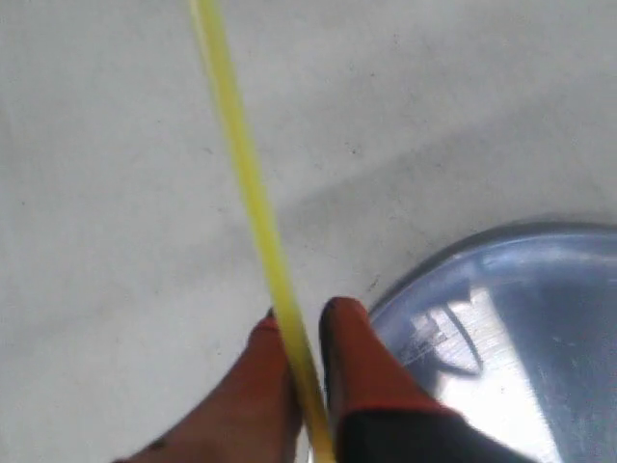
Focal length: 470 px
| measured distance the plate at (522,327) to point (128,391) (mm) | 228 |
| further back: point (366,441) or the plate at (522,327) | plate at (522,327) |
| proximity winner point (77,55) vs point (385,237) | point (385,237) |
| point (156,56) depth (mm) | 335 |
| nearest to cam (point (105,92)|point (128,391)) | point (128,391) |
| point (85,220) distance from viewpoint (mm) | 319 |
